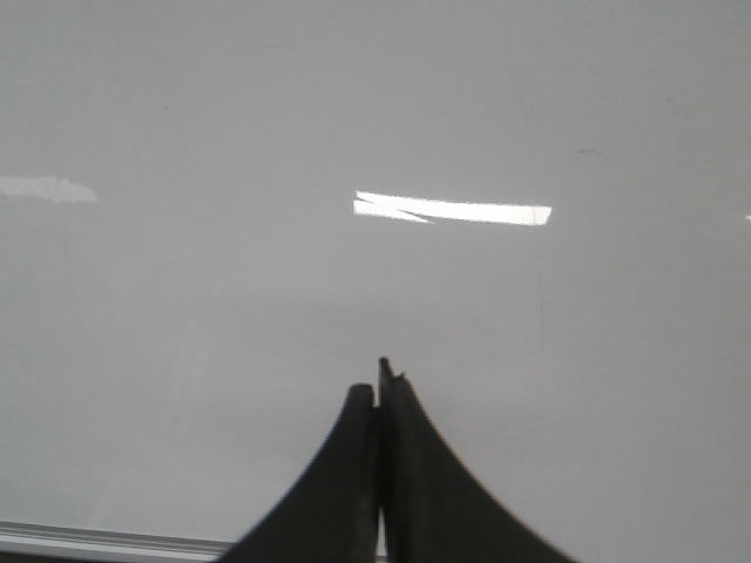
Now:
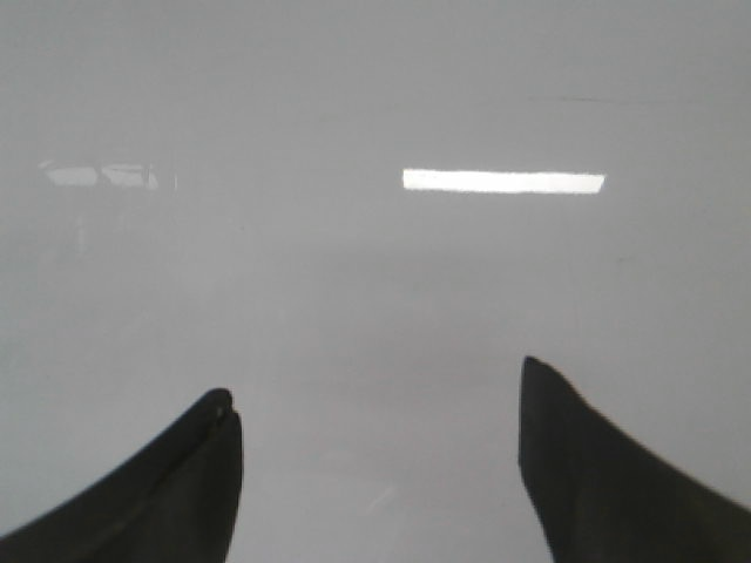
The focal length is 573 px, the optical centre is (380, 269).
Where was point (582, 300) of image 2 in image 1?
[530, 195]
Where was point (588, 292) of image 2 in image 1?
[536, 187]
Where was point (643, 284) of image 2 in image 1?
[594, 179]
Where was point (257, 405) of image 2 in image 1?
[165, 310]
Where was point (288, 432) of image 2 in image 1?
[199, 340]
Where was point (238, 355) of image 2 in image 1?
[146, 254]
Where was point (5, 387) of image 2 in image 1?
out of view
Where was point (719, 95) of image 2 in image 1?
out of view
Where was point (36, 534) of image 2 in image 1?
on the gripper
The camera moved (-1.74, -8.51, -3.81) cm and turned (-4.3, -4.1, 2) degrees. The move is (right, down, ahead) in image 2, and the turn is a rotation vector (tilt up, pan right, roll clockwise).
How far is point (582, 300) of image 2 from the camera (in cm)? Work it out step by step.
Match in image 1: (530, 195)
Lens distortion: small
With the camera's turn undone = (530, 195) rotated by (4.3, 4.1, -2) degrees = (573, 143)
Parallax in y = 143 − 300 = -157 px
Pixels from centre = 143 − 269 = -126 px
Depth = (focal length × move down − pixels from centre × move ahead) ÷ parallax = (573 × (-8.51) − (-126) × (-3.81)) ÷ (-157) = (-4876.23 − 480.06) ÷ (-157) = -5356.29 ÷ (-157) = 34.1 cm
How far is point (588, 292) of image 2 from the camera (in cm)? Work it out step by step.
Match in image 1: (536, 187)
Lens distortion: small
With the camera's turn undone = (536, 187) rotated by (4.3, 4.1, -2) degrees = (580, 134)
Parallax in y = 134 − 292 = -158 px
Pixels from centre = 134 − 269 = -135 px
Depth = (focal length × move down − pixels from centre × move ahead) ÷ parallax = (573 × (-8.51) − (-135) × (-3.81)) ÷ (-158) = (-4876.23 − 514.35) ÷ (-158) = -5390.58 ÷ (-158) = 34.1 cm
